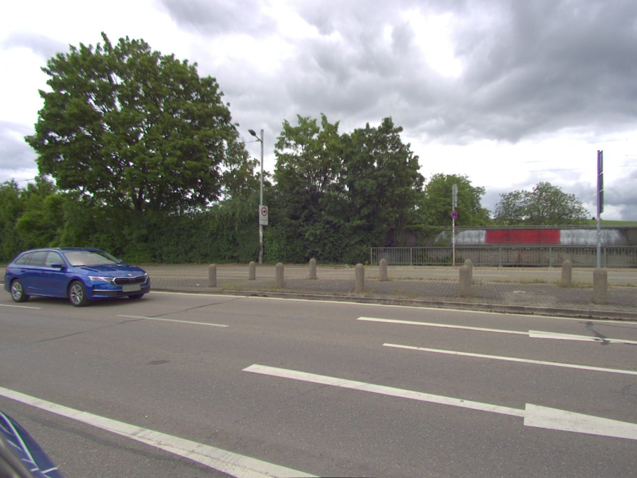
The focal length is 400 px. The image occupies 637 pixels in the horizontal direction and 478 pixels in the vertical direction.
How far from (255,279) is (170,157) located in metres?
13.6

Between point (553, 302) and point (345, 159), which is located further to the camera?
point (345, 159)

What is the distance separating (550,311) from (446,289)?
3420 mm

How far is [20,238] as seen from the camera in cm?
3355

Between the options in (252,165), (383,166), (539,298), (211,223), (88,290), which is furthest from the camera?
(252,165)

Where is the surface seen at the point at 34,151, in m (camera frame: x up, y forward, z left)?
(5.50, 26.21, 18.25)

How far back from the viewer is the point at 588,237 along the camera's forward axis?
24.8 meters

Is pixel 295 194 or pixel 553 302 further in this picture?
pixel 295 194

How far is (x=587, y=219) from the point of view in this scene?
46.8 m

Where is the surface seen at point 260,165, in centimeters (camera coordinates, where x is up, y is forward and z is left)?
(523, 2908, 422)

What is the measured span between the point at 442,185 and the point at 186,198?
84.0ft

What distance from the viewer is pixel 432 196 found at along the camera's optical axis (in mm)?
41904

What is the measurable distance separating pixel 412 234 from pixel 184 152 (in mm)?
17085

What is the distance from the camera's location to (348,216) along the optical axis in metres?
24.3

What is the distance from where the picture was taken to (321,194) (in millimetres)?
24690

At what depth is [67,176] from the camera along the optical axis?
25.5 metres

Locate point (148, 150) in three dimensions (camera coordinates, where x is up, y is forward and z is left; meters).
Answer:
(6.09, 28.47, 11.98)

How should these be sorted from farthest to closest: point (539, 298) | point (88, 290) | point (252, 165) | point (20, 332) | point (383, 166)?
point (252, 165) → point (383, 166) → point (88, 290) → point (539, 298) → point (20, 332)

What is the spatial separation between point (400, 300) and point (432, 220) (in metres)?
33.3

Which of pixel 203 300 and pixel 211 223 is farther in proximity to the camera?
pixel 211 223

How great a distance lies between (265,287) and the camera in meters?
12.2

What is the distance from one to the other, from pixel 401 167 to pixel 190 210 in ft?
49.0

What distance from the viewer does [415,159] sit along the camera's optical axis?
2818cm
